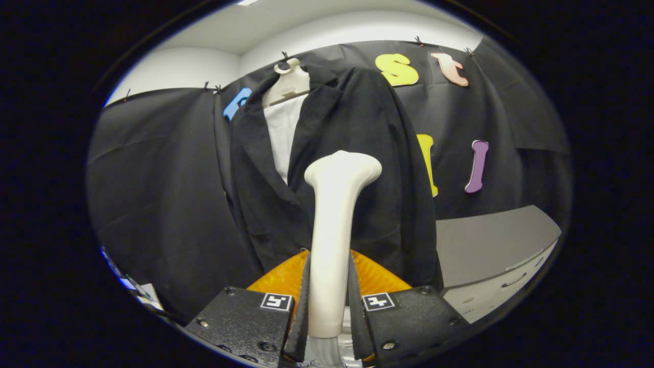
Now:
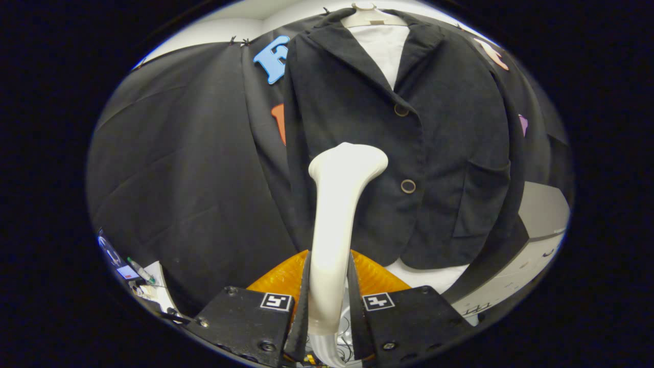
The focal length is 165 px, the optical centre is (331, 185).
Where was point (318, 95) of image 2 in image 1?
[243, 190]
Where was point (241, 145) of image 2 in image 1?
[215, 200]
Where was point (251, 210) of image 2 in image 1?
[226, 255]
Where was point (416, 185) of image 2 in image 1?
hidden
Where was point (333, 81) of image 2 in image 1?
[249, 180]
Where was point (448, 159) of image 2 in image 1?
hidden
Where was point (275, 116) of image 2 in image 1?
hidden
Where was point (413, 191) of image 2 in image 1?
hidden
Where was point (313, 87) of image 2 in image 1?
[240, 182]
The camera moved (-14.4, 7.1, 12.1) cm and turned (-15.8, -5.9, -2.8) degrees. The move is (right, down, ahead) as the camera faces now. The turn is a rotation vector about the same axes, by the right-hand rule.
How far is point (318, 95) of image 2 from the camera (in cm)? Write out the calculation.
Match in image 1: (243, 190)
Lens distortion: too large to triangulate
Estimated depth ≈ 22.4 cm
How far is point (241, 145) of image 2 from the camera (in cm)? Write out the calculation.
Match in image 1: (215, 200)
Lens distortion: too large to triangulate
Estimated depth ≈ 74.0 cm
